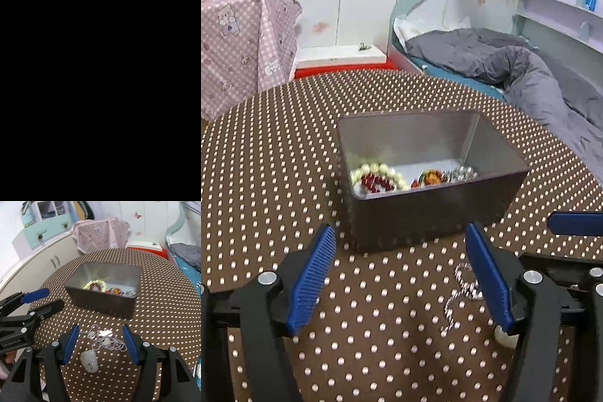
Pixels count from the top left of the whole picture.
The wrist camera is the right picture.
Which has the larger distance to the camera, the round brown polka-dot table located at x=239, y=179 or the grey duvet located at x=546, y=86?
the grey duvet

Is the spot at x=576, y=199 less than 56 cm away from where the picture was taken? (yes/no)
yes

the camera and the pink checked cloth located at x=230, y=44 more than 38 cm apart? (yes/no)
yes

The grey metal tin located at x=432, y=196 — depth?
around 17.0 cm

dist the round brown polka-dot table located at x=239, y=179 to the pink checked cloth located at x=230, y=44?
around 86.4 cm

